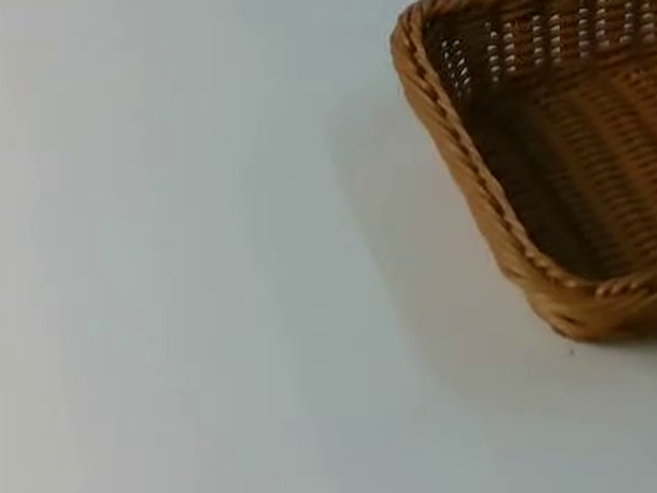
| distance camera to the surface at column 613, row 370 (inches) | 17.7 |
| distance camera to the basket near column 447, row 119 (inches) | 18.8 |
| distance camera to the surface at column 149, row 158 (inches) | 21.7 |
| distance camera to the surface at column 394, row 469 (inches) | 17.0 |
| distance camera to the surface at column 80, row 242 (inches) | 20.4 |
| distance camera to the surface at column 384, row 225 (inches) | 20.2 |
